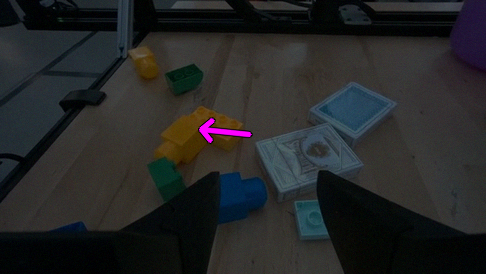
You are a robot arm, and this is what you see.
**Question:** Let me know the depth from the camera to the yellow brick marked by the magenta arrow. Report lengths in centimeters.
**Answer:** 26.7 centimetres.

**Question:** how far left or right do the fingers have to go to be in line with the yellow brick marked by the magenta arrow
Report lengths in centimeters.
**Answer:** 5.8 centimetres left.

